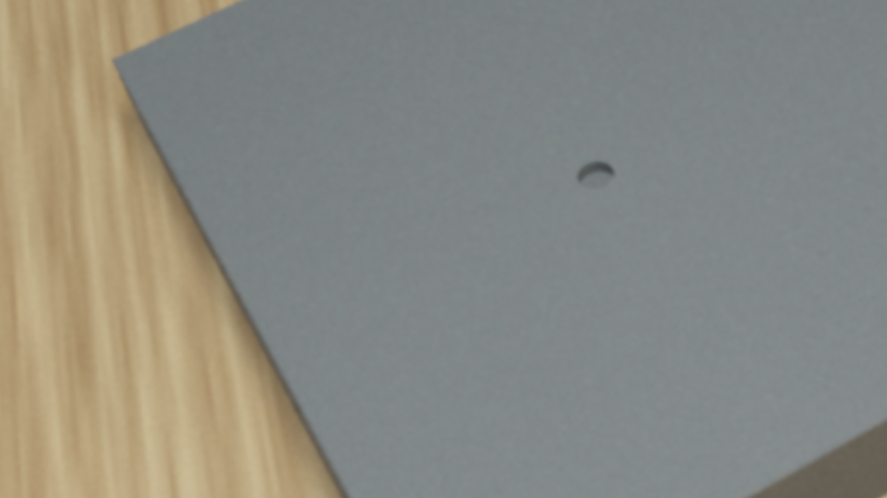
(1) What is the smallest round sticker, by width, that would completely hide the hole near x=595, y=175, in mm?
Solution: 8
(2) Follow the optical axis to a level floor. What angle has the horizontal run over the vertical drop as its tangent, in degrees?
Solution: 43
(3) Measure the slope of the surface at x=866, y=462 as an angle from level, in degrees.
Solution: 90
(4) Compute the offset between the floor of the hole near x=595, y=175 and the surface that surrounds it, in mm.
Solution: 3
